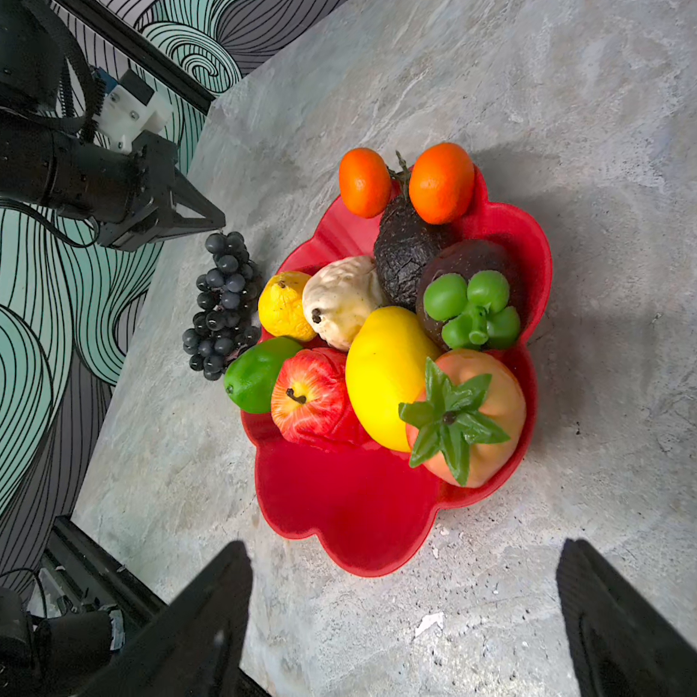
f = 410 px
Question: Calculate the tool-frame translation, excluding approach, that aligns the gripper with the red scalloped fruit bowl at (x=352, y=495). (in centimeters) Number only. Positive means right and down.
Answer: [-3.1, 12.4]

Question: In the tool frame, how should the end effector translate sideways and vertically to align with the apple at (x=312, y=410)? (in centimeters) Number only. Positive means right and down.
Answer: [-5.6, 7.0]

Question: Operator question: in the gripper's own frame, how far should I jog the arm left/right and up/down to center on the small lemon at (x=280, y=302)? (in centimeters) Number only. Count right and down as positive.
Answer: [-9.3, 3.3]

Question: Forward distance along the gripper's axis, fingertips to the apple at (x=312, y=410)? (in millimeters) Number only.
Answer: 150

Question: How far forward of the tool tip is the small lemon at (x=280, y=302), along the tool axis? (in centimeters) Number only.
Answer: 22.7

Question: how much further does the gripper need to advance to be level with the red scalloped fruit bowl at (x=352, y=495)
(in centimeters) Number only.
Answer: 13.4

